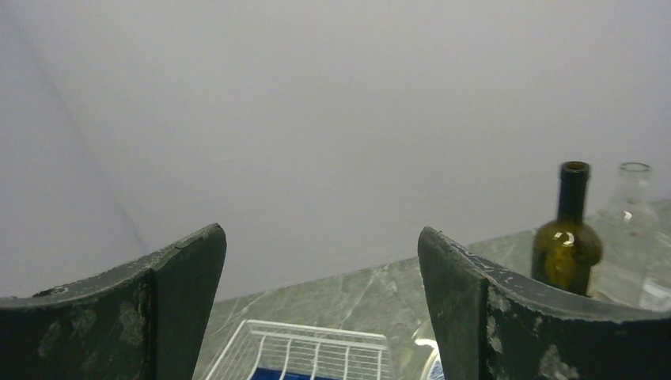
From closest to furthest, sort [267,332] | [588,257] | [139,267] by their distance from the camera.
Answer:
[139,267], [588,257], [267,332]

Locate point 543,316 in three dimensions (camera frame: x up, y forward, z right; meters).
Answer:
(-0.023, 0.062, 0.038)

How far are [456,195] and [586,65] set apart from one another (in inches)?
12.95

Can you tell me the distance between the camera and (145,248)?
696 mm

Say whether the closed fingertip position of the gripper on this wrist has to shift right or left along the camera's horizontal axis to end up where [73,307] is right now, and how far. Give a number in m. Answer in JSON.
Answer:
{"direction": "left", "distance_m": 0.041}

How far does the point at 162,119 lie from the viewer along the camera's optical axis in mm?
596

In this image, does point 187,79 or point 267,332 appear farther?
point 187,79

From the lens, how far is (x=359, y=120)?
62.6 cm

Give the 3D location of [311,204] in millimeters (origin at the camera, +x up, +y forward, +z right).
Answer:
(-25, 685, -46)

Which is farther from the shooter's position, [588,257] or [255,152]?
[255,152]

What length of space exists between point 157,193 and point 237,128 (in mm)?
206

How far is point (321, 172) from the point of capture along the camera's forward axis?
66.0 cm

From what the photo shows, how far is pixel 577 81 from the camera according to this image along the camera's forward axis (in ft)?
2.059

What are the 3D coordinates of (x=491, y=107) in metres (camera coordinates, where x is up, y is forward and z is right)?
(0.158, 0.634, 0.293)

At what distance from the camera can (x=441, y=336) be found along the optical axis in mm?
118

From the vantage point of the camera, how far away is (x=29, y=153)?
18.77 inches

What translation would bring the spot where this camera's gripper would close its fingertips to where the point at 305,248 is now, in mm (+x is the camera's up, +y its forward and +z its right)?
(-103, 574, -55)

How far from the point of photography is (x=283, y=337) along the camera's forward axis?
45.3cm

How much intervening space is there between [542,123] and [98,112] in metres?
0.812

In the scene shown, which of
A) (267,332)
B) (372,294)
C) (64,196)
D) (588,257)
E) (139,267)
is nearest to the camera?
(139,267)

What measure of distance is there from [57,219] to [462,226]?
72.4 cm

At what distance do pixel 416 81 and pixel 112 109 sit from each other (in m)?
0.531

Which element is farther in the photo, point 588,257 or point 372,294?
point 372,294

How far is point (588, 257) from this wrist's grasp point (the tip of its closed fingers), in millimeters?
392

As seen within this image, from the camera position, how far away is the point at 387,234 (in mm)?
726

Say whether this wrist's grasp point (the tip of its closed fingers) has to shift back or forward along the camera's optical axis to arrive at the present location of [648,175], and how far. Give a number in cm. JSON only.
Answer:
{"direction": "forward", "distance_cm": 25.5}
